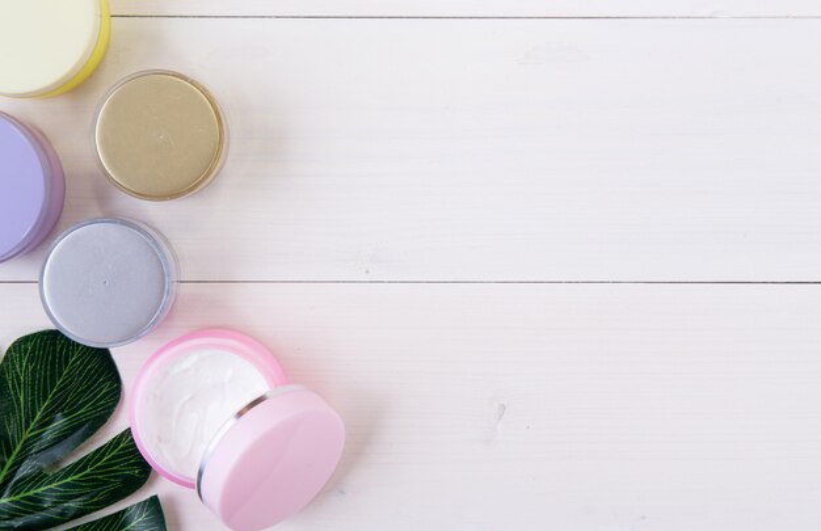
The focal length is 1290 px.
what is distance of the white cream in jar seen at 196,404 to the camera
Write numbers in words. Four hundred eighty-seven millimetres.
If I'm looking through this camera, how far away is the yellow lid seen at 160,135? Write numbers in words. Four hundred seventy-four millimetres.
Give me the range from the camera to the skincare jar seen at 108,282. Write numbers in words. Four hundred seventy-three millimetres.
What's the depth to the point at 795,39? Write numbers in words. Five hundred millimetres.
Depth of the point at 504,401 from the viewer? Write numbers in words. Five hundred five millimetres.
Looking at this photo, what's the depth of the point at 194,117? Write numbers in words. Four hundred seventy-six millimetres.
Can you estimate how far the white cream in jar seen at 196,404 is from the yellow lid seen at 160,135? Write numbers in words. One hundred two millimetres.
